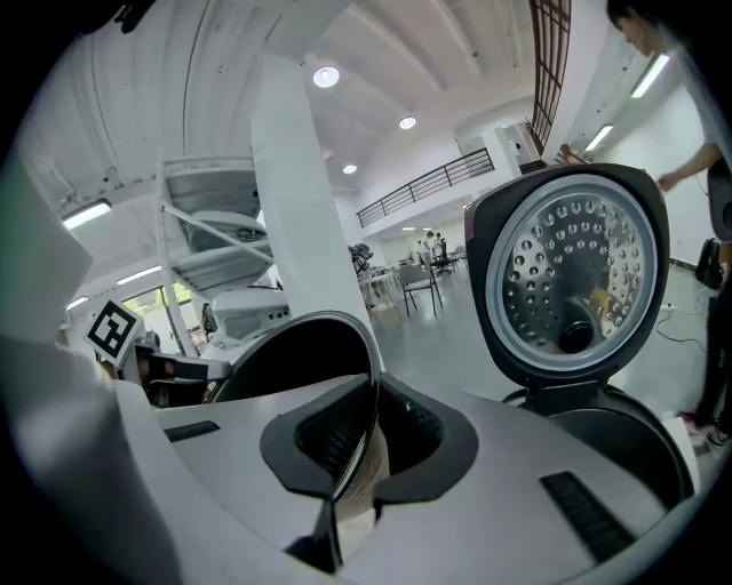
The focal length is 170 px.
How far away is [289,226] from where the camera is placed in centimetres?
56.6

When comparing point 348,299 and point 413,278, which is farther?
point 413,278

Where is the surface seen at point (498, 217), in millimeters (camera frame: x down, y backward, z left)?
(-70, -136, -117)

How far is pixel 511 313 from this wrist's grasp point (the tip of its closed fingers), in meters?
0.182

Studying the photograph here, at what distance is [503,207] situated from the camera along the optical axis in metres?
0.130

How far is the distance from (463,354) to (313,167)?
1785 mm

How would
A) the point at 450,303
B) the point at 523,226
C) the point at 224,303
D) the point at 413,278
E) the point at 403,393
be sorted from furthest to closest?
the point at 450,303
the point at 413,278
the point at 224,303
the point at 523,226
the point at 403,393

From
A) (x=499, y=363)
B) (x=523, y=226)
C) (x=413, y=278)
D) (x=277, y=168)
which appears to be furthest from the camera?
(x=413, y=278)

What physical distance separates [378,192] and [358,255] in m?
3.913

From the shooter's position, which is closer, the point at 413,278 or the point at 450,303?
the point at 413,278

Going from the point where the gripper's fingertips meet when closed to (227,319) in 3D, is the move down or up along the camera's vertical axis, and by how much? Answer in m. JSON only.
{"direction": "down", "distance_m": 0.065}

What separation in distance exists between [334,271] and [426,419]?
0.648 m

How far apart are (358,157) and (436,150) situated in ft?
9.355

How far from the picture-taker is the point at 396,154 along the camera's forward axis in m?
5.001

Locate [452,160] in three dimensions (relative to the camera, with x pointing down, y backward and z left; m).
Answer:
(-4.034, -4.302, -2.397)

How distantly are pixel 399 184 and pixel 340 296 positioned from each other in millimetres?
6211

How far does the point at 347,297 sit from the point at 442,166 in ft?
19.347

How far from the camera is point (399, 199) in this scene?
5.726 meters

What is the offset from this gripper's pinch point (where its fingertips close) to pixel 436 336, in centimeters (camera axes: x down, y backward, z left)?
(48.0, -182.7, -73.5)

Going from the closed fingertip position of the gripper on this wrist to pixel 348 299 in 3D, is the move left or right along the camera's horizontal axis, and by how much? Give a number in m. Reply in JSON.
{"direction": "left", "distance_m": 0.101}

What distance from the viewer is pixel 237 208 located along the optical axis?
92.2 cm

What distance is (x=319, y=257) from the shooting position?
63.3 centimetres

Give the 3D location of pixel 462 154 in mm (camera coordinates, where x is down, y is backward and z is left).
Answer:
(-4094, -4036, -2638)

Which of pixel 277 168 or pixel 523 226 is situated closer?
pixel 523 226

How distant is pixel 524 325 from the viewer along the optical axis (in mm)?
167

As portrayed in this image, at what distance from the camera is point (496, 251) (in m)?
0.152

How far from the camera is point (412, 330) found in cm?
224.6
